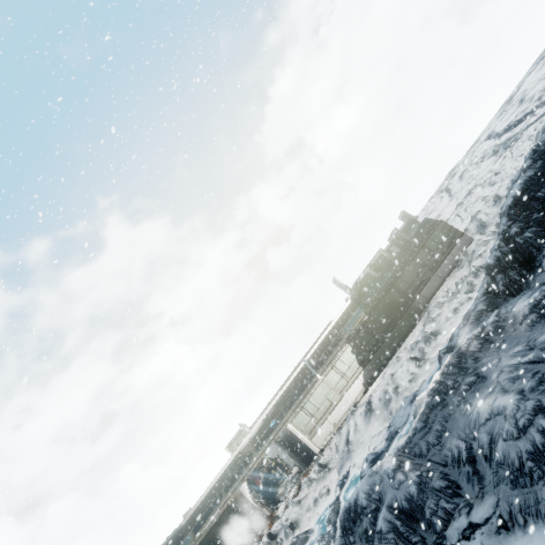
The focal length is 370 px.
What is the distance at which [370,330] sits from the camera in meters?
26.7

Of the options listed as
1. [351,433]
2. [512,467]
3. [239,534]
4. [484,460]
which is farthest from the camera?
[239,534]

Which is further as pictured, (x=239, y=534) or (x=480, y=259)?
(x=239, y=534)

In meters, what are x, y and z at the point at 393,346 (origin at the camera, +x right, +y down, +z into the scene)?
(8.27, 5.06, 26.29)

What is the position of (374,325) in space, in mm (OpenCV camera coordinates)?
(7149, 3624, 26731)

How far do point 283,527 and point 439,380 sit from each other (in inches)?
613

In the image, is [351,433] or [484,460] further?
[351,433]

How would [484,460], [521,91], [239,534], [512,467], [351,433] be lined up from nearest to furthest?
[512,467] < [484,460] < [351,433] < [239,534] < [521,91]

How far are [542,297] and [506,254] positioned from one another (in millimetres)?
3932

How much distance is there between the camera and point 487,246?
23.4m

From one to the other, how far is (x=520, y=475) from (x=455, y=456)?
2132 millimetres

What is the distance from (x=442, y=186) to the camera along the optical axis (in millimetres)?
53709

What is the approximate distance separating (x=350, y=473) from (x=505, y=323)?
40.6ft

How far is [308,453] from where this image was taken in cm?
2607

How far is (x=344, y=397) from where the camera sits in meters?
26.2

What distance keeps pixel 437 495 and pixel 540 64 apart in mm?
63242

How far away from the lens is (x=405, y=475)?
1033cm

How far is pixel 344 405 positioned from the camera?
2611 centimetres

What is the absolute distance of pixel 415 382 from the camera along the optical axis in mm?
19916

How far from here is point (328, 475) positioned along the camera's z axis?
72.9ft

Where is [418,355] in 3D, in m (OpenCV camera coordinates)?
(8.23, 4.61, 21.71)

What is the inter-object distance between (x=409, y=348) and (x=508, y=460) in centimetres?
1673

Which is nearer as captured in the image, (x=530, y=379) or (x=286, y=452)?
(x=530, y=379)
